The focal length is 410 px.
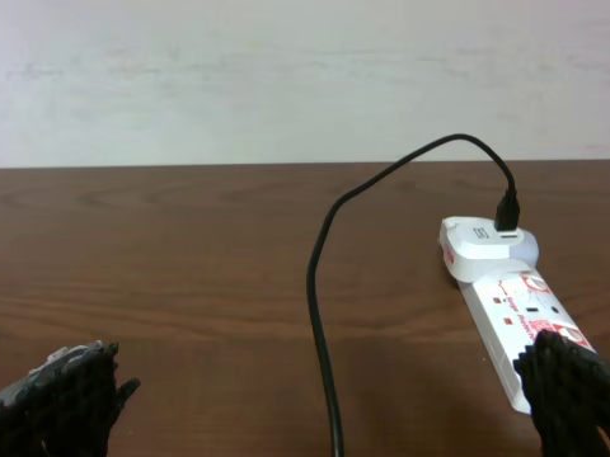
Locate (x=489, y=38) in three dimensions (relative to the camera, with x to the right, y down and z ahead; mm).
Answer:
(238, -244, 522)

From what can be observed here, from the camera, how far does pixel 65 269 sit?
41.8cm

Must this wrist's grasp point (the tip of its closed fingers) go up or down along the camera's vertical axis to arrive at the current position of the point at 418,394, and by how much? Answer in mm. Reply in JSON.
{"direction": "down", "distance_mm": 77}

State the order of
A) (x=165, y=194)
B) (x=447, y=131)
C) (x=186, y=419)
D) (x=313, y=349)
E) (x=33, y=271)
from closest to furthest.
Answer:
1. (x=186, y=419)
2. (x=313, y=349)
3. (x=33, y=271)
4. (x=165, y=194)
5. (x=447, y=131)

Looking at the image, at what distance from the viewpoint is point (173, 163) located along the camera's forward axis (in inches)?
25.01

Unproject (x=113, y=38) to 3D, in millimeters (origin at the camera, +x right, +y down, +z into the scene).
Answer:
(-253, -252, 545)

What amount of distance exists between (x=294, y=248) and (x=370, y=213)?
10.7 centimetres

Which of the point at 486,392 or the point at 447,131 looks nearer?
the point at 486,392

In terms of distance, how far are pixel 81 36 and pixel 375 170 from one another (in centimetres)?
43.3

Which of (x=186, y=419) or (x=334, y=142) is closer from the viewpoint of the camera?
(x=186, y=419)

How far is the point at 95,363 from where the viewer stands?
87mm

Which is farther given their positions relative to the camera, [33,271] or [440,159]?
[440,159]

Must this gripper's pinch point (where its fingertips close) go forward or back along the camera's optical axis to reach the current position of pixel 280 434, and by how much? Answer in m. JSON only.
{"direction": "forward", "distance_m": 0.161}

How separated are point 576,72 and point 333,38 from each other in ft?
1.069

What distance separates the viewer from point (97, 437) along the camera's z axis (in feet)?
0.283

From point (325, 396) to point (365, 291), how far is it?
0.112 m

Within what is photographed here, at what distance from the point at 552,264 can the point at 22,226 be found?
0.585 m

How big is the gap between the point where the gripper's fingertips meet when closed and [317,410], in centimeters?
19.2

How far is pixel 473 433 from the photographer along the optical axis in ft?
0.823

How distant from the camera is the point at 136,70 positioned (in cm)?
56.5

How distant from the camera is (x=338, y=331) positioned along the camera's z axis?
0.325 metres

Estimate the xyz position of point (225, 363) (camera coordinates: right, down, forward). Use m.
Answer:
(-0.058, 0.100, 0.304)

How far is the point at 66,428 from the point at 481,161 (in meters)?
0.606

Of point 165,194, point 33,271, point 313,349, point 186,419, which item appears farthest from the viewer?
point 165,194

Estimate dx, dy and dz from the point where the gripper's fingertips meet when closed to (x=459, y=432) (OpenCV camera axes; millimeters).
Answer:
(94, 91, 157)

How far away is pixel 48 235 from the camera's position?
0.476 m

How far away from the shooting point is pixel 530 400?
97 millimetres
